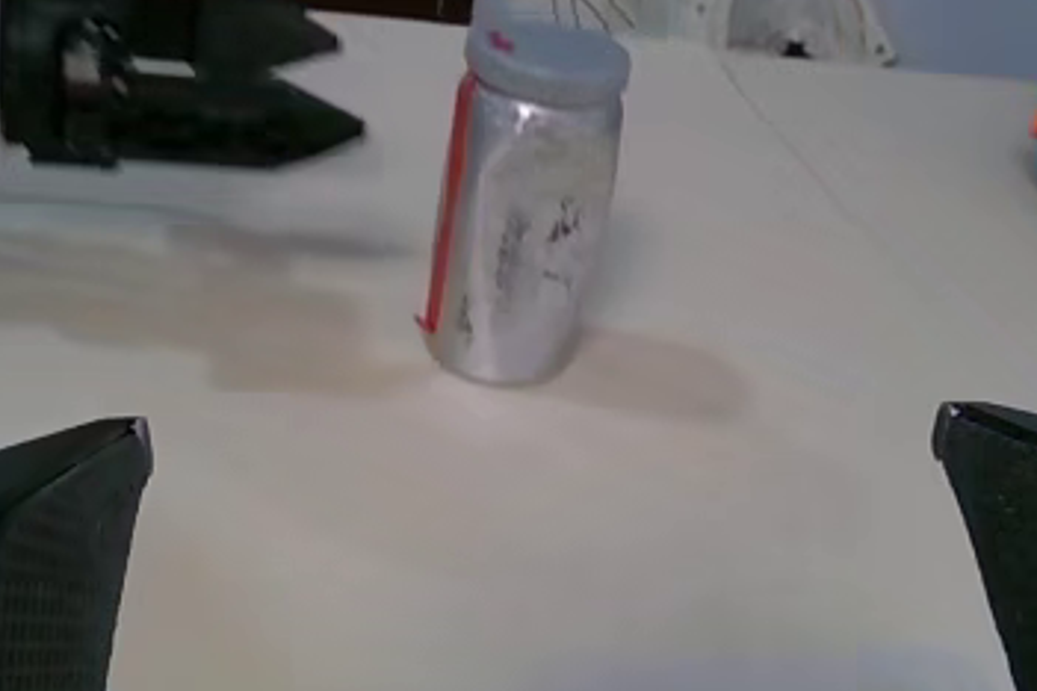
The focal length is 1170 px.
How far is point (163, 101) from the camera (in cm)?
34.3
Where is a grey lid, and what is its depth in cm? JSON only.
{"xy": [542, 63], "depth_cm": 33.7}
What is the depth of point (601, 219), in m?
0.372
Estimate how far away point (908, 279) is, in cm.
50.7
